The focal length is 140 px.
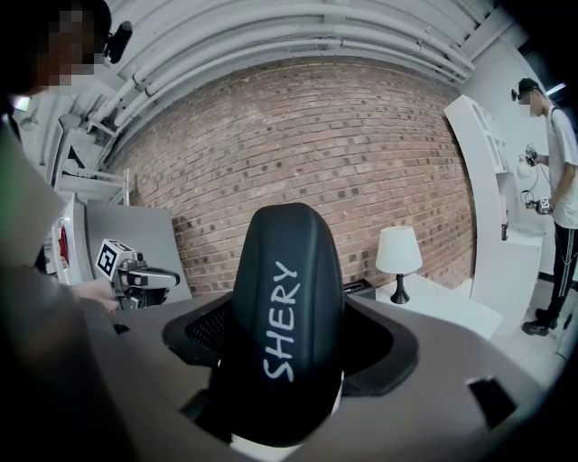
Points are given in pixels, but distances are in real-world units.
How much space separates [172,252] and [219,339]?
0.880 m

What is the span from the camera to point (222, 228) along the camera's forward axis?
74.3 cm

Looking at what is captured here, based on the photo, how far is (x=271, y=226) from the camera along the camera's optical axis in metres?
0.095

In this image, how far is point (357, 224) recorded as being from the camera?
27.79 inches

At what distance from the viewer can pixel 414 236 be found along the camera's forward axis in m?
0.458

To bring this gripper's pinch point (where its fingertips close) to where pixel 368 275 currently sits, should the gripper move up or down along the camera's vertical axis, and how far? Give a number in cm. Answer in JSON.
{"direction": "down", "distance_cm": 22.4}

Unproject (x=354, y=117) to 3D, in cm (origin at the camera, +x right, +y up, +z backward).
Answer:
(41.5, 70.7, -67.2)

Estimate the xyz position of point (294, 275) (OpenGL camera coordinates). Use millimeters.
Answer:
(3, -26, -74)

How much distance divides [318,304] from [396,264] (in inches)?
23.99

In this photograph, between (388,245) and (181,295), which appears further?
(181,295)

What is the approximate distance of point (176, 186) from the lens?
0.747 m

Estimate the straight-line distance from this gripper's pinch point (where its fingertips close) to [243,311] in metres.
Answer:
0.040

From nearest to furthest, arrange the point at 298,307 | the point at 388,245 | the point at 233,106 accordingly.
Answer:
the point at 298,307 → the point at 388,245 → the point at 233,106

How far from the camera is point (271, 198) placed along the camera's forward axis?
2.367ft

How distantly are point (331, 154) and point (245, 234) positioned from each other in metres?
0.663

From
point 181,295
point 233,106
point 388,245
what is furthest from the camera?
point 233,106

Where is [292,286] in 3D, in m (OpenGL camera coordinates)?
(0.002, -0.031, -0.071)

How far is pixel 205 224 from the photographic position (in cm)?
74.7

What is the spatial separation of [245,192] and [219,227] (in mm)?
257

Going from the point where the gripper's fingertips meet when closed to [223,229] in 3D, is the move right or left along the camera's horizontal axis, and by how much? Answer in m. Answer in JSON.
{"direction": "left", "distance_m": 0.373}

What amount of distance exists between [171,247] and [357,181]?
1148 mm

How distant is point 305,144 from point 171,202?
95.4 cm

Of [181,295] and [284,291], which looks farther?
[181,295]

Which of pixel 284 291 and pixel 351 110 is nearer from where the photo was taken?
pixel 284 291

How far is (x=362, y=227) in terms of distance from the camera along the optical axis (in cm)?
70.5

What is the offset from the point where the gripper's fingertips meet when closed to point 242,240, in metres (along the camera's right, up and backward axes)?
(-0.255, -0.012, -0.633)

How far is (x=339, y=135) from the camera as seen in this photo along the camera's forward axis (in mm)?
685
